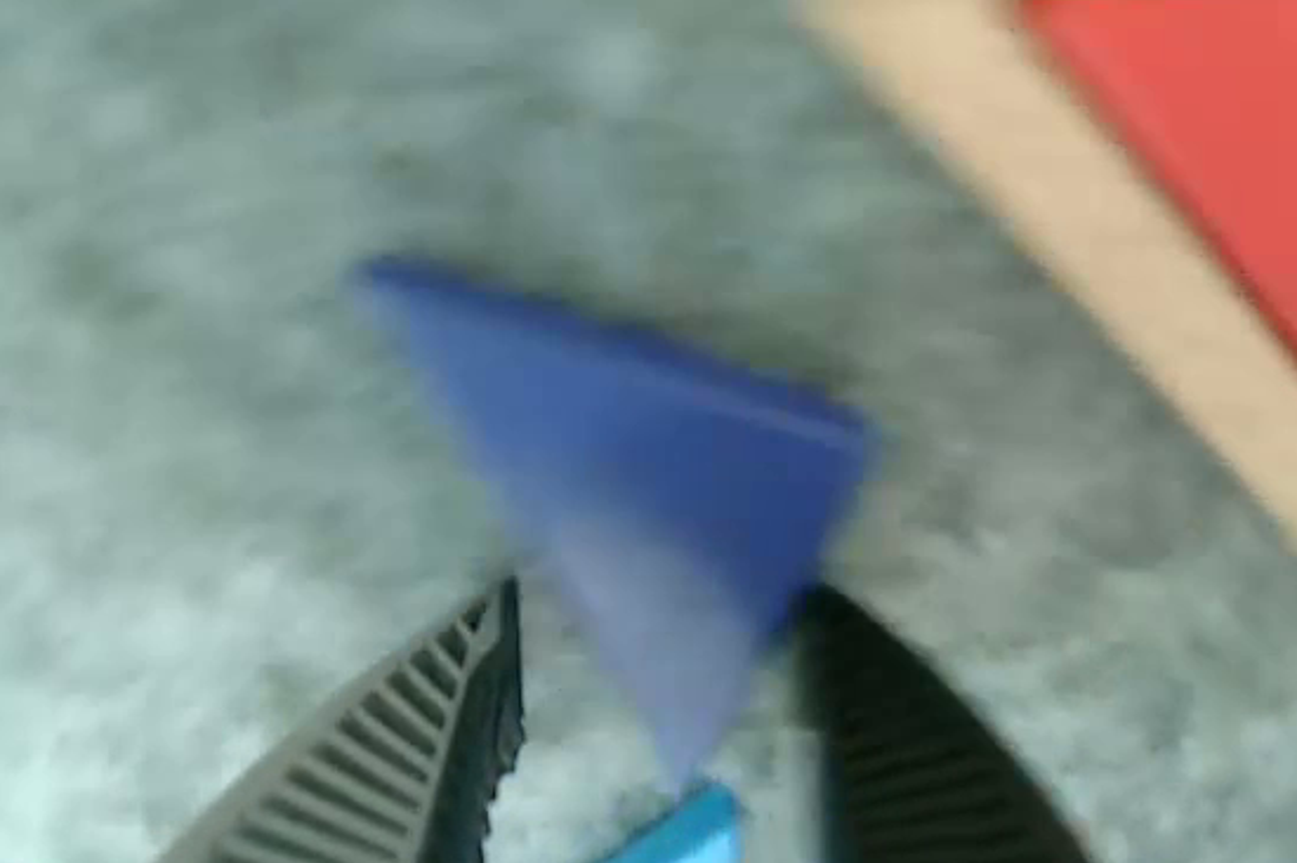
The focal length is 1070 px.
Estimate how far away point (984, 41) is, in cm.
8.3
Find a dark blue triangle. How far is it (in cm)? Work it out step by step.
Pixel: (680, 482)
Endpoints: (519, 527), (762, 377)
Span in the image = √((762 - 519)² + (527 - 377)²) = 286 px
Physical span ≈ 2.7 cm
Depth = focal length × physical span / span in the image = 1070 × 2.7 / 286 = 10.1 cm
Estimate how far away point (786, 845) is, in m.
0.14
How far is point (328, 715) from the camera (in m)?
0.10
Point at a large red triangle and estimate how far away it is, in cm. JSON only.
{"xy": [1246, 93], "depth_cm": 8.6}
